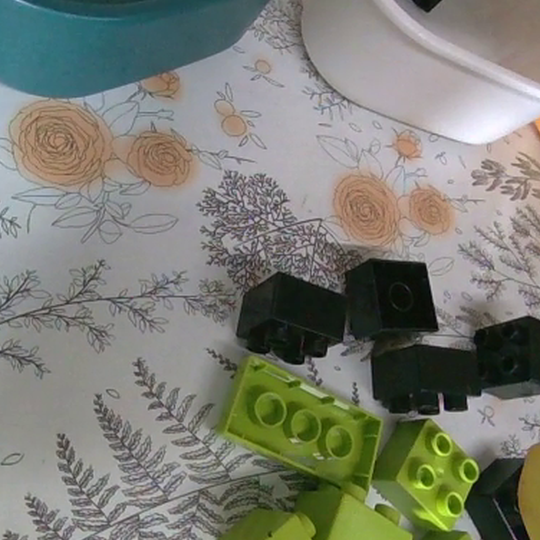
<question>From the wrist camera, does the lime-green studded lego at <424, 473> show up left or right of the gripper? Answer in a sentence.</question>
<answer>It's right for the lime-green studded lego at <424, 473>.</answer>
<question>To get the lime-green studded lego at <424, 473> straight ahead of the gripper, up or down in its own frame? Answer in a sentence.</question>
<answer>In the gripper frame, pointing straight at the lime-green studded lego at <424, 473> requires the gripper to move down.</answer>
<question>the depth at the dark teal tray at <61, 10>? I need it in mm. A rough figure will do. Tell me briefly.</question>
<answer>Estimated at 164 mm.</answer>
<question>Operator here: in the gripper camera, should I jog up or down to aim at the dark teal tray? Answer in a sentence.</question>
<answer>Camera frame says up.</answer>
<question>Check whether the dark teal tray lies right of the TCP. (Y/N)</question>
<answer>N</answer>
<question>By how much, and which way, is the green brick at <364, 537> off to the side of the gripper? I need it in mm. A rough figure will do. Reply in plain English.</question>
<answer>43 mm to the right to line up with the green brick at <364, 537>.</answer>
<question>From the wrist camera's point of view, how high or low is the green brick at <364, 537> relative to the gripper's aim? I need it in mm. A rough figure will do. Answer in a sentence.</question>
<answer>You need 90 mm down.</answer>
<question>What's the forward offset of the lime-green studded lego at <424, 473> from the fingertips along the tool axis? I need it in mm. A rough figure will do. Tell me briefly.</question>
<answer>94 mm.</answer>
